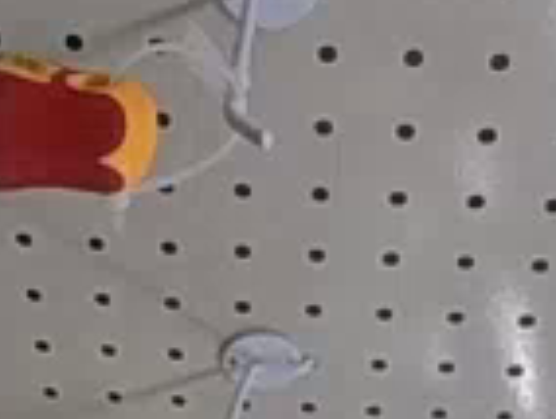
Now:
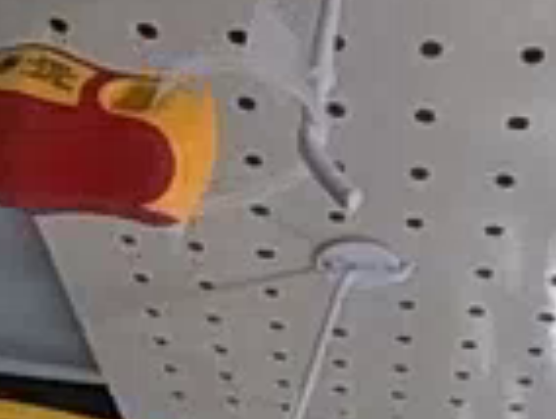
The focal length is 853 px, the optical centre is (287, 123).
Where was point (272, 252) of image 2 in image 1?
[180, 352]
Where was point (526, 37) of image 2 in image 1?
[399, 114]
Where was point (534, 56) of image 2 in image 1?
[407, 132]
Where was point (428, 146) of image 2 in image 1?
[324, 225]
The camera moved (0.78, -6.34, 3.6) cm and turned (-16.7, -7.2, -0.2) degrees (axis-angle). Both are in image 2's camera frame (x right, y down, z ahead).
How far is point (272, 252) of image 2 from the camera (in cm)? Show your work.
Same point in image 1: (180, 352)
Lens distortion: small
Without the rotation = (180, 352) rotated by (16.7, 7.2, 0.2) degrees = (290, 97)
Shift in y = 97 - 252 = -155 px
Pixels from centre = 97 - 123 = -26 px
Depth = (focal length * move down - pixels from centre * move ahead) / shift = (853 * (-6.34) - (-26) * 3.6) / (-155) = (-5408.02 - (-93.6)) / (-155) = -5314.42 / (-155) = 34.3 cm
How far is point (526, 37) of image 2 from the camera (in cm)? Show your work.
Same point in image 1: (399, 114)
Lens distortion: small
Without the rotation = (399, 114) rotated by (16.7, 7.2, 0.2) degrees = (520, -146)
Shift in y = -146 - 37 = -183 px
Pixels from centre = -146 - 123 = -269 px
Depth = (focal length * move down - pixels from centre * move ahead) / shift = (853 * (-6.34) - (-269) * 3.6) / (-183) = (-5408.02 - (-968.4)) / (-183) = -4439.62 / (-183) = 24.3 cm
